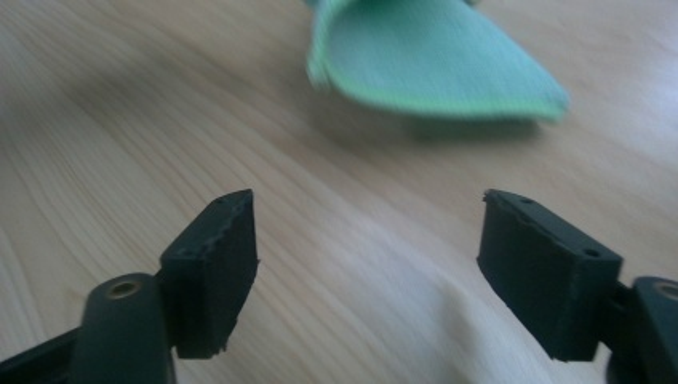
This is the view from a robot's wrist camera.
Q1. What's the depth of the spot at pixel (114, 20) in this frame? Measure in centimetres.
A1. 27.1 centimetres.

Q2. what is distance of the spot at pixel (227, 253) to the camera
Measure in centimetres.
A2. 7.7 centimetres.

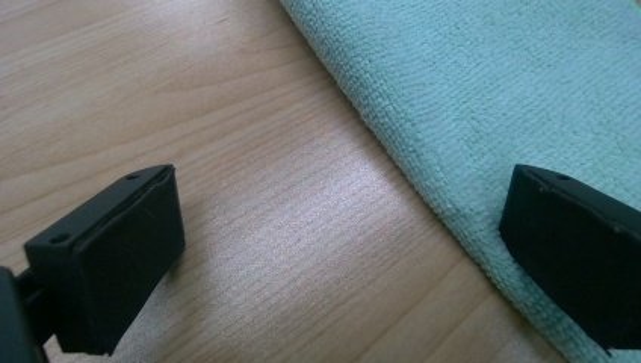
Q3. What's the depth of the spot at pixel (602, 295) in this frame? Measure in centimetres.
A3. 6.1 centimetres.

Q4. what is distance of the spot at pixel (529, 236) to the camera
Measure in centimetres.
A4. 7.7 centimetres.

